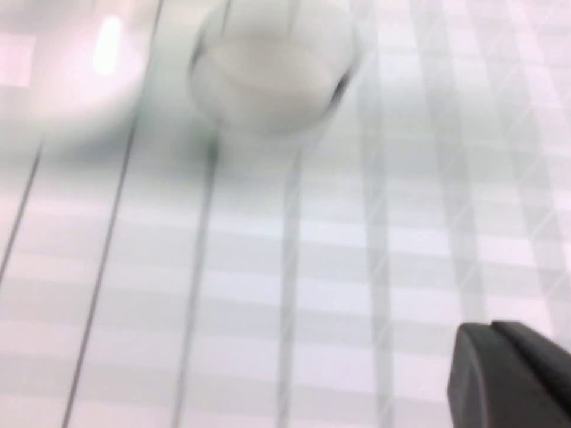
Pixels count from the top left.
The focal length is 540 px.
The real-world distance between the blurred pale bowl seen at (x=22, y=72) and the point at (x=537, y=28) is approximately 13 inches.
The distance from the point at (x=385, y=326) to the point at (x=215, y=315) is 3 inches.
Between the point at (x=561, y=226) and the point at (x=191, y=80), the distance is 9 inches.
